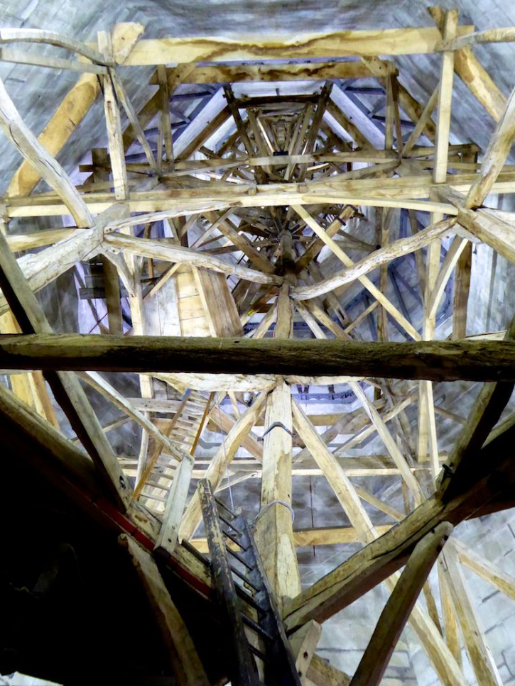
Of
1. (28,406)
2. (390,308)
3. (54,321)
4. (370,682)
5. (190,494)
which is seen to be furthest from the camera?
(190,494)

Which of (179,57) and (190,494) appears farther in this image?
(190,494)

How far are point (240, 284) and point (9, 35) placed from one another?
7.36 m

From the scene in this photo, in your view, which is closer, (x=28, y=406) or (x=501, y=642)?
(x=28, y=406)

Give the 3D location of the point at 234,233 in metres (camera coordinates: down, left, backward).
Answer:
(-1.71, 0.35, -8.64)

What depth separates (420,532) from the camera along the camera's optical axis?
2.50 m

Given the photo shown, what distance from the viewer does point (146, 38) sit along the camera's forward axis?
6.89 metres

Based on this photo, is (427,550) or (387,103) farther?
(387,103)

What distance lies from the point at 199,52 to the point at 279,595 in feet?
15.6

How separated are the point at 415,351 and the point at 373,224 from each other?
460 inches

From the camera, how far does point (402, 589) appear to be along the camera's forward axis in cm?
228

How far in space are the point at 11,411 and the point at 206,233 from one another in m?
6.19

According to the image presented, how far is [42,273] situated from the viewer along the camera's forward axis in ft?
13.5

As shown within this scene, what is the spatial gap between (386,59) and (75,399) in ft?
22.3

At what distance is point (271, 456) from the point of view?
181 inches

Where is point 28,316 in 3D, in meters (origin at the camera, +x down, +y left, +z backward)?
(-0.12, 1.02, -2.46)

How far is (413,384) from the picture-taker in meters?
8.55

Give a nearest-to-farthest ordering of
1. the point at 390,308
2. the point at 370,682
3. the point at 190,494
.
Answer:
the point at 370,682 < the point at 390,308 < the point at 190,494

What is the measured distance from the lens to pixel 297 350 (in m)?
2.18

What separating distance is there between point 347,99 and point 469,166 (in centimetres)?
405

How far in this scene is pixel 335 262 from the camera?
13046 millimetres

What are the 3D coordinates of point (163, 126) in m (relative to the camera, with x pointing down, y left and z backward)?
(-2.79, 1.22, -7.16)

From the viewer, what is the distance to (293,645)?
2.45 m
